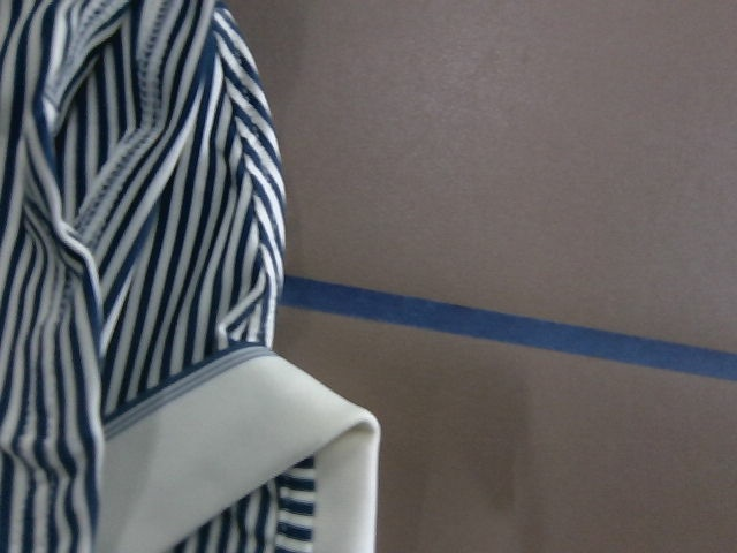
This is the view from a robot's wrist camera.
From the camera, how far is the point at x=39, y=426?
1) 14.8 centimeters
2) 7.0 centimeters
1)
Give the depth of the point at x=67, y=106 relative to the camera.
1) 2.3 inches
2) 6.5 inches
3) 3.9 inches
2)
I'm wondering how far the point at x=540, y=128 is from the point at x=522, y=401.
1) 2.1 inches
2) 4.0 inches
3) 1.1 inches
2)
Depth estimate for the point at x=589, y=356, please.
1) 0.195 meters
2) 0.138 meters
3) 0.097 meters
1)
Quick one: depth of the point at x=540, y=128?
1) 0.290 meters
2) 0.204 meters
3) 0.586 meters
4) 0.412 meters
2)
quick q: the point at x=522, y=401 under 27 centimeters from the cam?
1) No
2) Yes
2)
